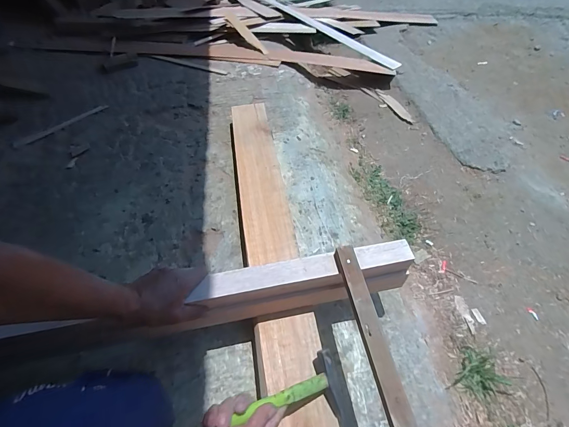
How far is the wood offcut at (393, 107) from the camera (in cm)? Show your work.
Endpoints: (377, 90), (414, 123)
Actual size ≈ 21.2 cm
Size in pixels = sqrt((414 - 377)^2 + (123 - 90)^2) = 50 px
Focal length ≈ 320 px
Depth = focal length * actual size / size in pixels = 320 * 21.2 / 50 = 135.7 cm
